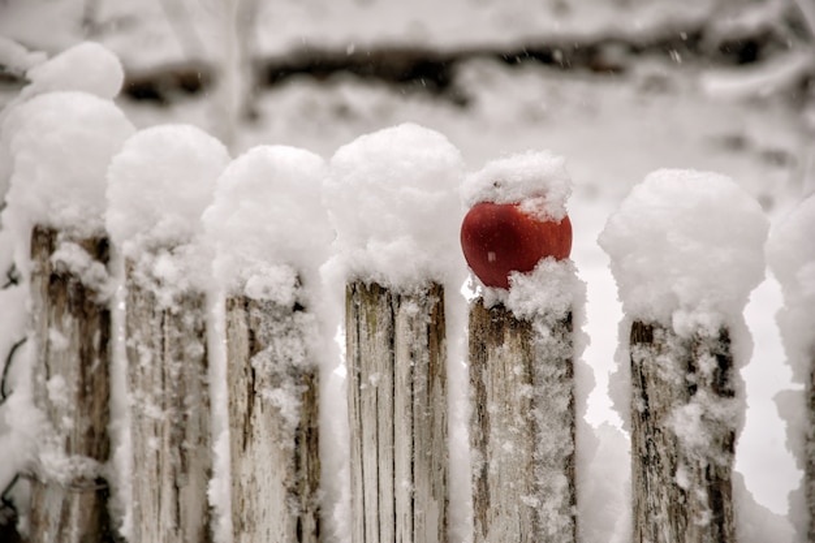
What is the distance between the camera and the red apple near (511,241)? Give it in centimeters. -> 66.5
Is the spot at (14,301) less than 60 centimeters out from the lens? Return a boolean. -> false
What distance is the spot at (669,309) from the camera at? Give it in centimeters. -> 66.1
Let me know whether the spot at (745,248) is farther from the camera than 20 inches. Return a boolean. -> true
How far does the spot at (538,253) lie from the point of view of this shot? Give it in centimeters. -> 67.4
